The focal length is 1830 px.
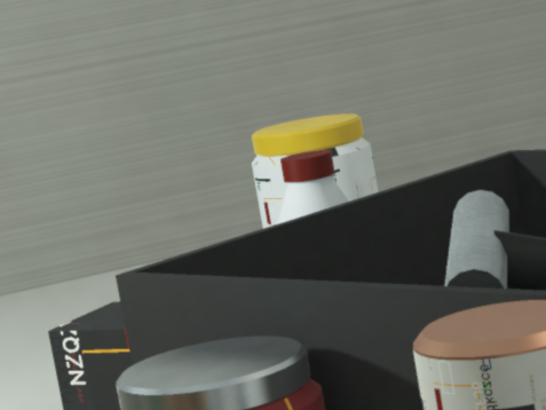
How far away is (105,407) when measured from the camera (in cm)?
107.4

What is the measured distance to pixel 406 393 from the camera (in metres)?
0.766

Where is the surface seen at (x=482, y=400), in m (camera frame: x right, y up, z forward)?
(0.072, -0.068, 0.632)

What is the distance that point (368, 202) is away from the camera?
3.311ft

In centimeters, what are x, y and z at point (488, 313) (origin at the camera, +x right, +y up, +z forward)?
(7.9, -4.0, 67.4)

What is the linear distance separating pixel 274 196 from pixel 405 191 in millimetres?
189

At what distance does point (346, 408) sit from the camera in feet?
2.615

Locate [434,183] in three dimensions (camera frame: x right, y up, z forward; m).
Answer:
(0.092, 0.012, 1.044)

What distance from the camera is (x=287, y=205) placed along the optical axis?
1.046 meters

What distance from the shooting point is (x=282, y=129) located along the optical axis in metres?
1.214

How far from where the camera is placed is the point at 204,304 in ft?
2.808

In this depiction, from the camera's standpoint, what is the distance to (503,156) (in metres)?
1.082

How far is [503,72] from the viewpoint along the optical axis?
1728 millimetres
